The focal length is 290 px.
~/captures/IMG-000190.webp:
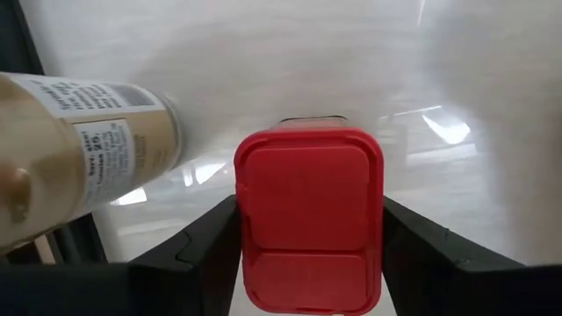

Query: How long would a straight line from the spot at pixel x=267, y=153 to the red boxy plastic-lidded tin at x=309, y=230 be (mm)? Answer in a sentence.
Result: The direct distance between the spot at pixel x=267, y=153 and the red boxy plastic-lidded tin at x=309, y=230 works out to 27 mm.
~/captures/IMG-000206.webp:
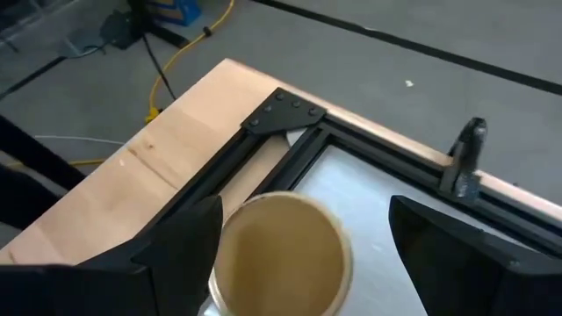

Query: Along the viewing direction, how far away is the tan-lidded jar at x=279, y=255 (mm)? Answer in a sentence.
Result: Relative to the camera, the tan-lidded jar at x=279, y=255 sits at a depth of 119 mm.
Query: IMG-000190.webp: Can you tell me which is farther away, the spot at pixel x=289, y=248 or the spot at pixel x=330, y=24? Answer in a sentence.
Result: Of the spot at pixel x=289, y=248 and the spot at pixel x=330, y=24, the one farther from the camera is the spot at pixel x=330, y=24.
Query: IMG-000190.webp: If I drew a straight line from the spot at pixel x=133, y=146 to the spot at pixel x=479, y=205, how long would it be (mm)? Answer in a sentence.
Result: A straight line from the spot at pixel x=133, y=146 to the spot at pixel x=479, y=205 would be 188 mm long.
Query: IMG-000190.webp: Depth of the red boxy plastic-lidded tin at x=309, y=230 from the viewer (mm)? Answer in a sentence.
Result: The image puts the red boxy plastic-lidded tin at x=309, y=230 at a depth of 88 mm.
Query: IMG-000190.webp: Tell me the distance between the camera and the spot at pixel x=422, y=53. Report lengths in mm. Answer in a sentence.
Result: In camera coordinates, the spot at pixel x=422, y=53 has a depth of 152 mm.
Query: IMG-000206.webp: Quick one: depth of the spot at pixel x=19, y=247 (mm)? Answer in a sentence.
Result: In camera coordinates, the spot at pixel x=19, y=247 has a depth of 263 mm.
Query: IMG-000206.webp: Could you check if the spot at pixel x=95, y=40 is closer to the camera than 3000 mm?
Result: Yep.
